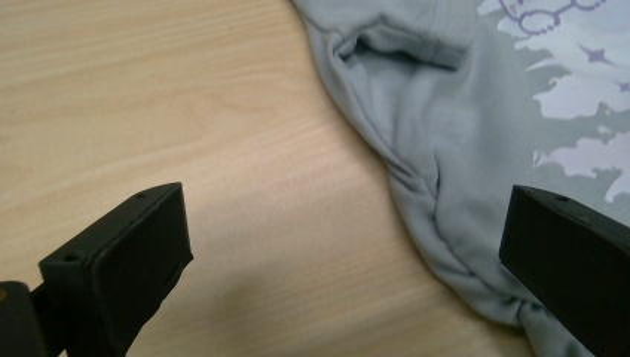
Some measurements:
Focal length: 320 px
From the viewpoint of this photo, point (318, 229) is 12.0 centimeters away.
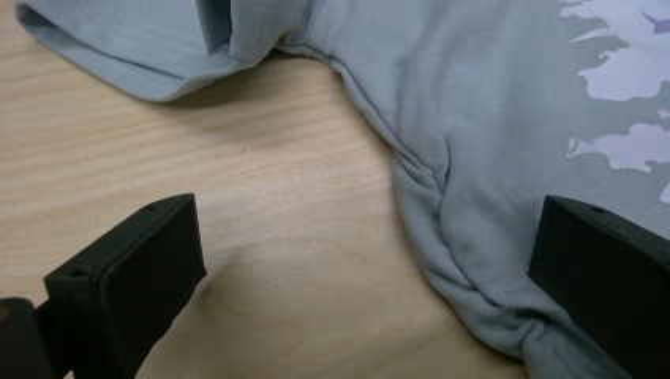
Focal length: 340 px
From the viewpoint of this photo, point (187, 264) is 7.9 centimeters away.
